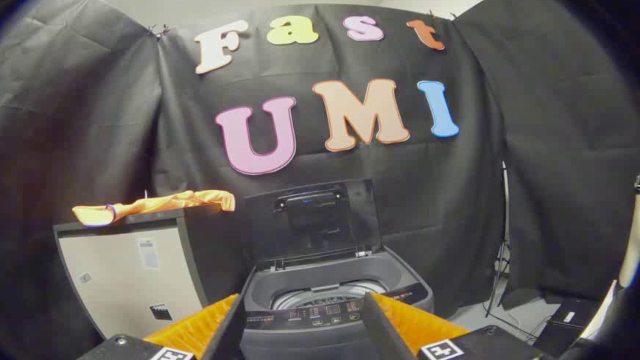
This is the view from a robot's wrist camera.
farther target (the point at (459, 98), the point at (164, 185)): the point at (459, 98)
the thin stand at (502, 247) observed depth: 94.3 cm
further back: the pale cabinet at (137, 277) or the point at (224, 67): the point at (224, 67)
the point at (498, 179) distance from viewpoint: 96.0 cm
